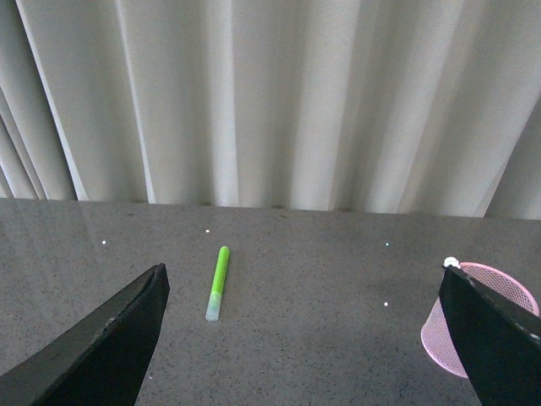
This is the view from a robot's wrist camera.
Prompt: How far into the scene is the surface at (263, 87), counting from the camera?
Response: In this image, the depth of the surface at (263, 87) is roughly 54.0 cm.

Prompt: Distance of the surface at (87, 364) from the lens?
Response: The photo places the surface at (87, 364) at a depth of 6.3 cm.

Prompt: Can you tell how far the surface at (276, 183) is from the camera?
Response: Looking through the camera, the surface at (276, 183) is about 66.1 cm away.

Prompt: Distance of the surface at (18, 286) from the lens?
Response: In camera coordinates, the surface at (18, 286) has a depth of 46.3 cm.

Prompt: how far away is the surface at (243, 227) from the camera in this shot
Response: From the viewpoint of this photo, the surface at (243, 227) is 60.3 cm away.

